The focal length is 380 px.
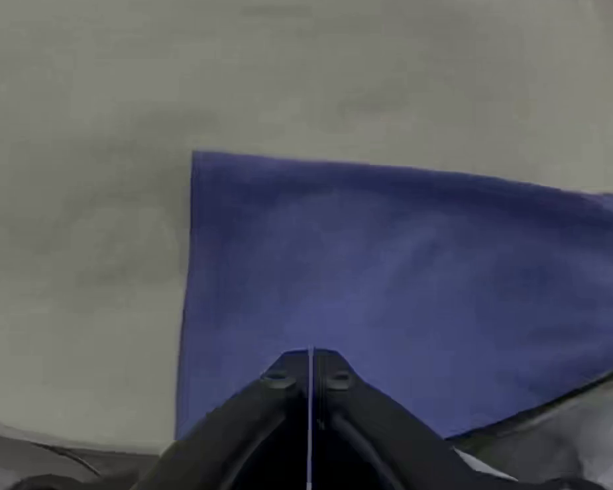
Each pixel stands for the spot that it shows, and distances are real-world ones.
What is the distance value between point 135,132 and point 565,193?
0.373 m

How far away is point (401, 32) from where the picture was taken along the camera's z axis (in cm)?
32.0

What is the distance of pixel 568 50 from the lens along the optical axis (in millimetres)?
425

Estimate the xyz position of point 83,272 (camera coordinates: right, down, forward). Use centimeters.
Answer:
(-12.3, 1.9, 18.8)

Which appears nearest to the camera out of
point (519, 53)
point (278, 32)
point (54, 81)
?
point (54, 81)

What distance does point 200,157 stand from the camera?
22.7cm

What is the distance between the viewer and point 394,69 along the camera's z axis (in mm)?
299

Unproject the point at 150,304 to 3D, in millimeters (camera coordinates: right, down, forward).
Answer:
(-84, 34, 195)

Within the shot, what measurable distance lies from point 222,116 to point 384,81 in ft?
0.467

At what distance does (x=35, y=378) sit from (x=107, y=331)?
0.051 metres

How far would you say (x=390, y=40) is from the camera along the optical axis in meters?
0.311

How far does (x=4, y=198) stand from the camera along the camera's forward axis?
18.4 cm

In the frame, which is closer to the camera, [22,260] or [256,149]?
[22,260]

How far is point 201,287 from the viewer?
0.674ft

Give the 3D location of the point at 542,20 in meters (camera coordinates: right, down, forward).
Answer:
(0.369, -0.331, 0.435)

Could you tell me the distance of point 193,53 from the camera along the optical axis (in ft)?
0.821

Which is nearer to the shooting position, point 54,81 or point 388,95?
point 54,81

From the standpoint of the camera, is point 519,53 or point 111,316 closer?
point 111,316

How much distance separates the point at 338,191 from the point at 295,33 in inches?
5.92

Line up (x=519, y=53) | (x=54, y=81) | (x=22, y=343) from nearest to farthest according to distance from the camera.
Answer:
(x=22, y=343) < (x=54, y=81) < (x=519, y=53)

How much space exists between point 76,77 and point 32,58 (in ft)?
0.160

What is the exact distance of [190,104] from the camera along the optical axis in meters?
0.237

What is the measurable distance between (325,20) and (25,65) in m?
0.259
